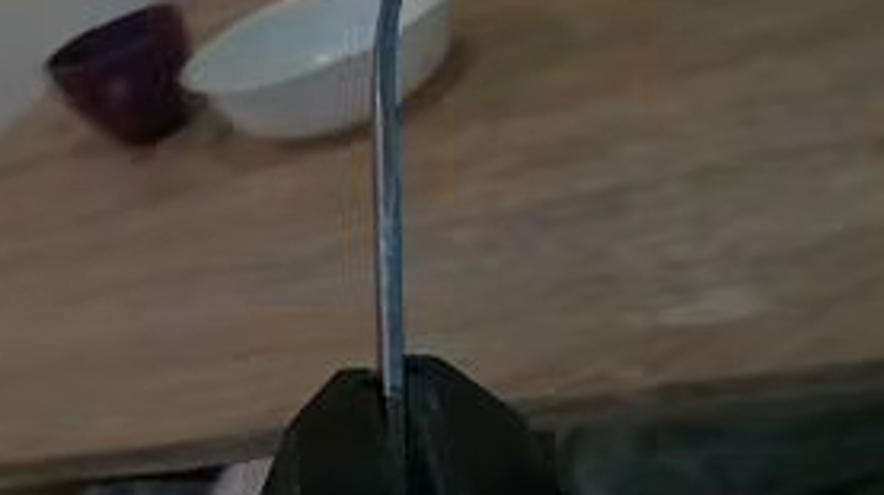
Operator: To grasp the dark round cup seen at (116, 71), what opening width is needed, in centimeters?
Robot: 6.8
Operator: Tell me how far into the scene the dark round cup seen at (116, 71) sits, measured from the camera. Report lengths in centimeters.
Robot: 71.7
